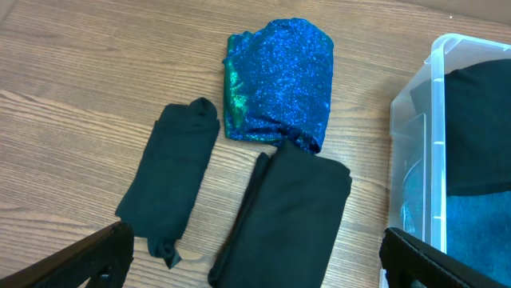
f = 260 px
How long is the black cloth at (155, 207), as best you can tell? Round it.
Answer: 19 centimetres
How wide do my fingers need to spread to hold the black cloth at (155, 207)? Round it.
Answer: 9 centimetres
